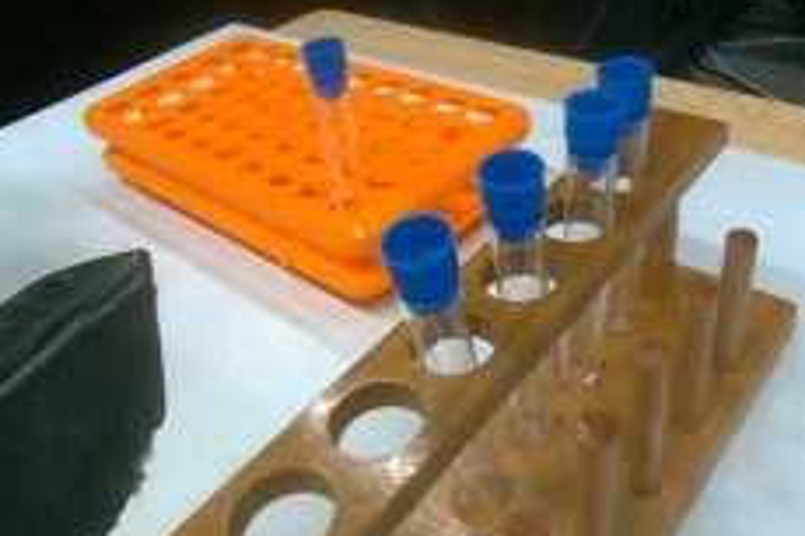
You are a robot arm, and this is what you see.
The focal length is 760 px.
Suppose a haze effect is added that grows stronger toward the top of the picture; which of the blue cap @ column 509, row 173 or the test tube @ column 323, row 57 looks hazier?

The test tube

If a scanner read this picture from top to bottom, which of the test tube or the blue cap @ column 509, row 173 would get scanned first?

The test tube

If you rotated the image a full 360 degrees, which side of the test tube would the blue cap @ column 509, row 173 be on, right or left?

Right

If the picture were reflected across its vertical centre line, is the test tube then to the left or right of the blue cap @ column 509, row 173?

Right

